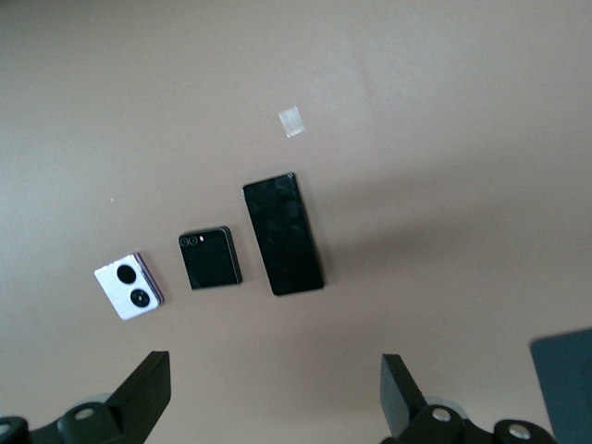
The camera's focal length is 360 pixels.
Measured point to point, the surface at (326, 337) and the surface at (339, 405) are 4 inches apart.
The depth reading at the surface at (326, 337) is 20 inches.
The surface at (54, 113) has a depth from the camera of 19 inches.
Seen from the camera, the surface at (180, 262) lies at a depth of 20 inches.
